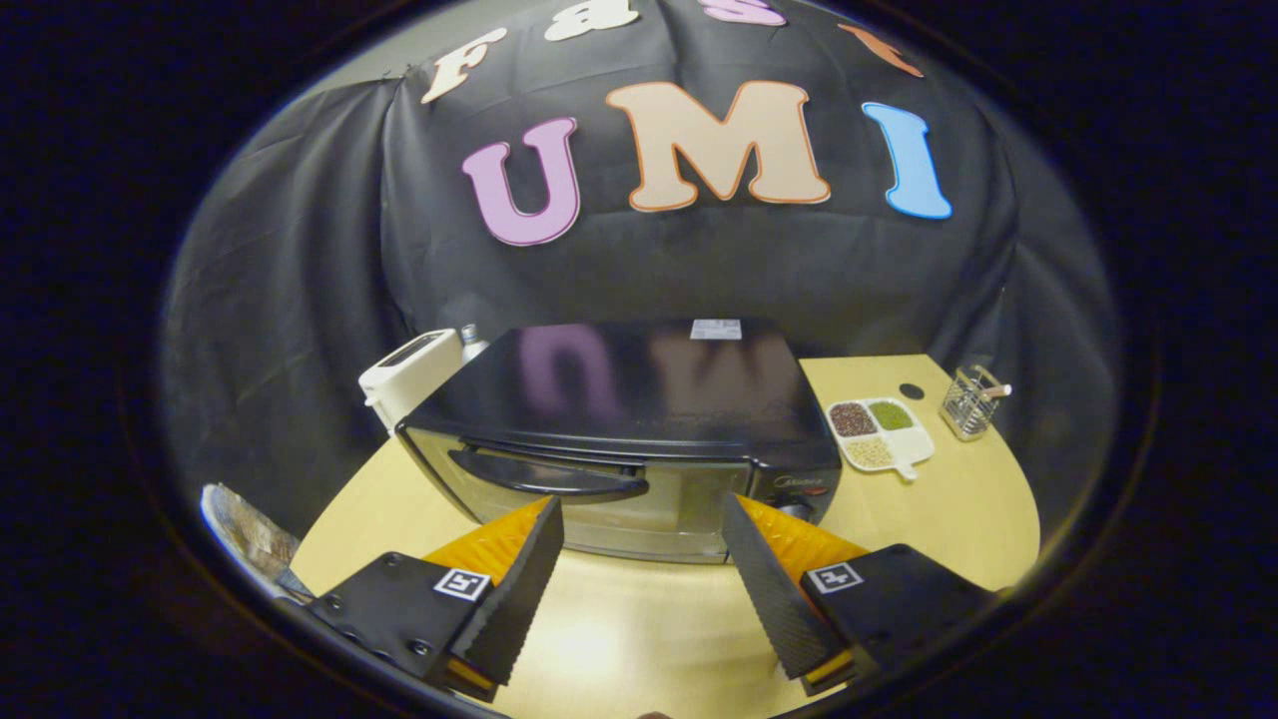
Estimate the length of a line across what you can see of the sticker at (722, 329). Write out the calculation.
Actual size ≈ 5.1 cm
Edge pixels: (691, 329), (741, 329)
Apparent size = 741 - 691 = 50 px
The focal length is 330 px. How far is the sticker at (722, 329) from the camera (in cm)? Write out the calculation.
Depth = focal length * actual size / apparent size = 330 * 5.1 / 50 = 33.7 cm
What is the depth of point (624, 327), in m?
0.346
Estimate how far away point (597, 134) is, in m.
0.438
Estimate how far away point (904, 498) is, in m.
0.274
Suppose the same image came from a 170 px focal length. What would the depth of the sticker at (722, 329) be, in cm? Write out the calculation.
Depth = focal length * actual size / apparent size = 170 * 5.1 / 50 = 17.3 cm
